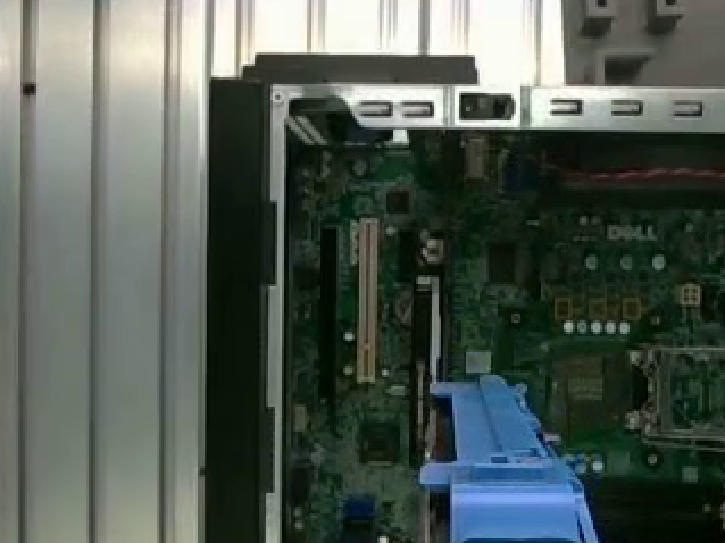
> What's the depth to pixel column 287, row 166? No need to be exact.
I'd say 35 centimeters.
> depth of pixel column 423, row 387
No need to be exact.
Maybe 41 centimeters.
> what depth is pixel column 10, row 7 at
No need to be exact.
I'd estimate 52 centimeters.
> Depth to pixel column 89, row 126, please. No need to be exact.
52 centimeters from the camera.
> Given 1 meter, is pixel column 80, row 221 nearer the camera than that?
Yes
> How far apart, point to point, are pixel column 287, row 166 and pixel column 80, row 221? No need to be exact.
Looks like 21 centimeters.
